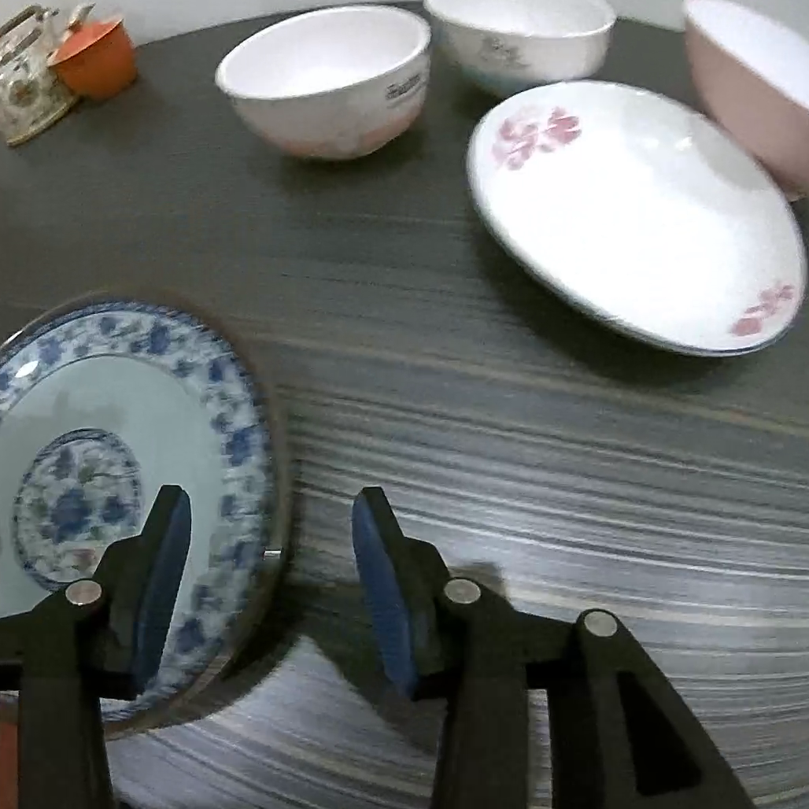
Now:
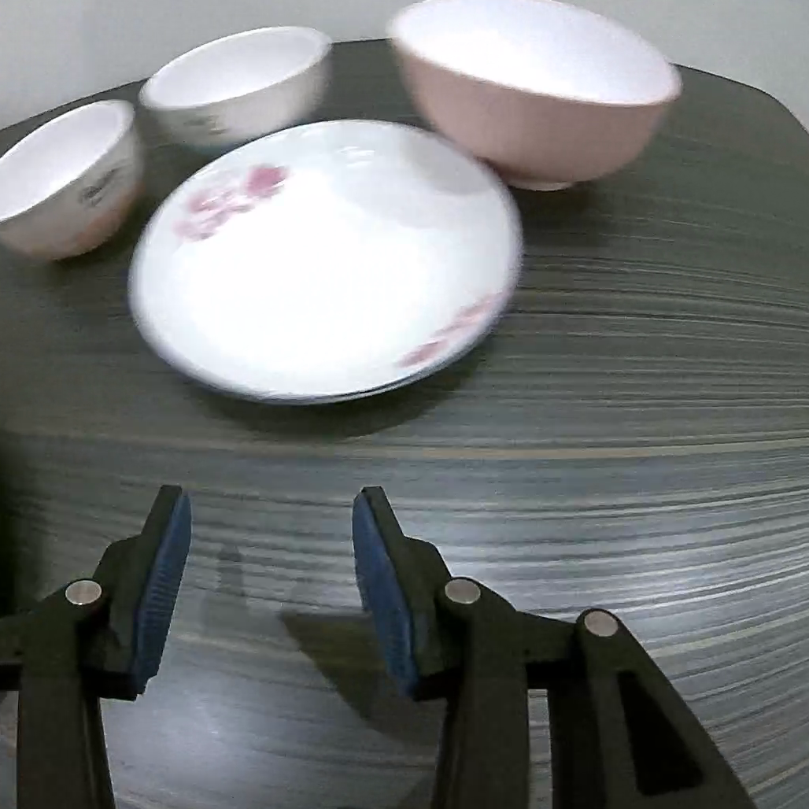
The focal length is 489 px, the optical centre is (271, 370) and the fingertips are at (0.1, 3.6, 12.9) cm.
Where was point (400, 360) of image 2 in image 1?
[728, 329]
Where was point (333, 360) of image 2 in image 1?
[666, 310]
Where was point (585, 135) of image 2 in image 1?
out of view
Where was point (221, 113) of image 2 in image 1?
[524, 48]
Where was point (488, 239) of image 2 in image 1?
[776, 234]
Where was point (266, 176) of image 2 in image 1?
[563, 122]
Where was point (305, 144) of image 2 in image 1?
[601, 100]
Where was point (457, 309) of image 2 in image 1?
[760, 292]
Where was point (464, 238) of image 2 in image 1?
[754, 227]
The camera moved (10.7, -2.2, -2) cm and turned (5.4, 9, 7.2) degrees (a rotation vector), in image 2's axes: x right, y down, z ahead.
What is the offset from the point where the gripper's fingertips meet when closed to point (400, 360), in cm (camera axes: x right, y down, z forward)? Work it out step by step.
In image 1: (728, 329)
Lens distortion: too large to triangulate
Estimated depth ≈ 17.8 cm
Right of the camera = (x - centre x) * depth / focal length = (400 - 271) * 17.8 / 489 = 4.7 cm
Down from the camera = (y - centre y) * depth / focal length = (360 - 370) * 17.8 / 489 = -0.4 cm
Offset = (right, down, depth) - fingertips = (4.7, -0.4, 17.8) - (0.1, 3.6, 12.9) = (4.6, -4.0, 4.9) cm
Between the fingers? no
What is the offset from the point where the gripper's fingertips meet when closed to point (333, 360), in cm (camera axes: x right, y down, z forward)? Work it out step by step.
In image 1: (666, 310)
Lens distortion: too large to triangulate
Estimated depth ≈ 19.3 cm
Right of the camera = (x - centre x) * depth / focal length = (333 - 271) * 19.3 / 489 = 2.4 cm
Down from the camera = (y - centre y) * depth / focal length = (360 - 370) * 19.3 / 489 = -0.4 cm
Offset = (right, down, depth) - fingertips = (2.4, -0.4, 19.3) - (0.1, 3.6, 12.9) = (2.3, -4.0, 6.4) cm
Between the fingers? no
